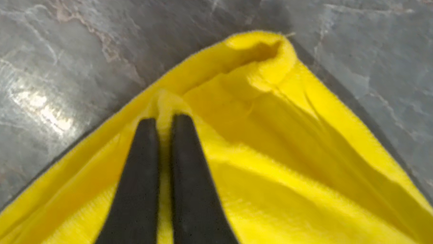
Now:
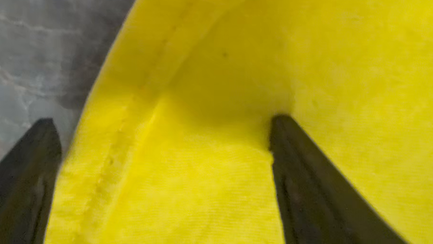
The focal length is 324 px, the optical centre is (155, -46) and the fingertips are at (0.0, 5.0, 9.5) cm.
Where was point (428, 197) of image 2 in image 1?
out of view
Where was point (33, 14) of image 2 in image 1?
[20, 59]
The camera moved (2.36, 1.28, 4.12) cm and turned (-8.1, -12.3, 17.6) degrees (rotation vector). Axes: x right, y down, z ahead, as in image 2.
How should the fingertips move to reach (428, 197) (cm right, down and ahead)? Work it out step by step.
In image 1: out of view, so can't triangulate
Depth ~ 9.4 cm
Right of the camera ~ 7.9 cm
Down from the camera ~ 6.6 cm
From the fingertips = (right, down, depth) - fingertips = (7.9, 6.6, 9.4) - (0.0, 5.0, 9.5) = (7.9, 1.6, -0.1) cm
Between the fingers? no
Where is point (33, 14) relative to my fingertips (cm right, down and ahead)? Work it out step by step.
In image 1: (20, 59)
Lens distortion: small
With the camera's turn undone = (20, 59) rotated by (8.1, 12.3, -17.6) degrees = (126, 29)
Shift in x = 126 - 33 = 93 px
Pixels from centre = 126 - 155 = -29 px
Depth = (focal length * move right - pixels from centre * move ahead) / shift = (324 * 2.36 - (-29) * 4.12) / 93 = (764.64 - (-119.48)) / 93 = 884.12 / 93 = 9.5 cm
Right of the camera = (x - centre x) * depth / focal length = (33 - 155) * 9.5 / 324 = -3.6 cm
Down from the camera = (y - centre y) * depth / focal length = (14 - (-46)) * 9.5 / 324 = 1.8 cm
From the fingertips = (right, down, depth) - fingertips = (-3.6, 1.8, 9.5) - (0.0, 5.0, 9.5) = (-3.6, -3.2, 0.0) cm
Between the fingers? no
